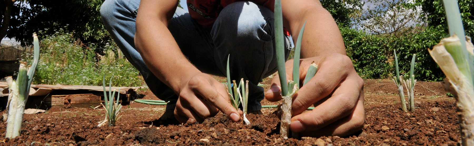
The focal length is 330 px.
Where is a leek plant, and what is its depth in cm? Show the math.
Pixel: (20, 93)
Opposite edges: (9, 138), (35, 34)
Apparent size = √((35 − 9)² + (138 − 34)²) = 107 px
Physical size ≈ 14.0 cm
Distance from the camera = focal length × physical size / apparent size = 330 × 14.0 / 107 = 43.2 cm
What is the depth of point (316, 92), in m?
0.384
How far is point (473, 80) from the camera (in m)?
0.293
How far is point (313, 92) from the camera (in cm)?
38.4
